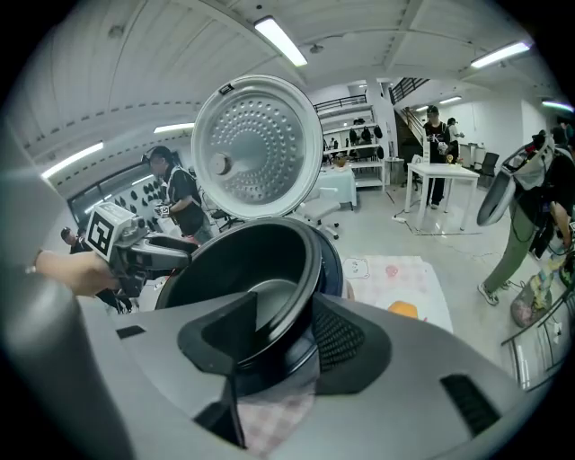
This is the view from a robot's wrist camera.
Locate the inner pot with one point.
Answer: (243, 261)
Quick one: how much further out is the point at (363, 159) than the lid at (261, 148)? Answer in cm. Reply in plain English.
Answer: Roughly 247.6 cm farther from the camera.
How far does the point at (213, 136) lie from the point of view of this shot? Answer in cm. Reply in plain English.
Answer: Maybe 22.6 cm.
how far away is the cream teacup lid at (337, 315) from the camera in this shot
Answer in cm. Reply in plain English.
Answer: The camera can't see the cream teacup lid from here.
